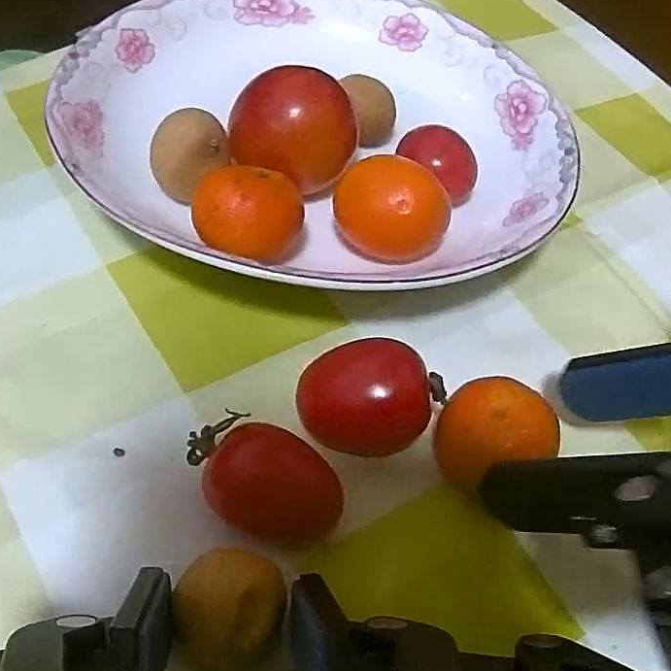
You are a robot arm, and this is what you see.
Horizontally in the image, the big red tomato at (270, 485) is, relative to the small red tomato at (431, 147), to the left.
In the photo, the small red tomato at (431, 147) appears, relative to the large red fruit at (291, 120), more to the right.
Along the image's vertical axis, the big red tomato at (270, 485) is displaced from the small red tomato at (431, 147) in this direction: down.
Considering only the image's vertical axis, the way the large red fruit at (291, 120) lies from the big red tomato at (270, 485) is up.
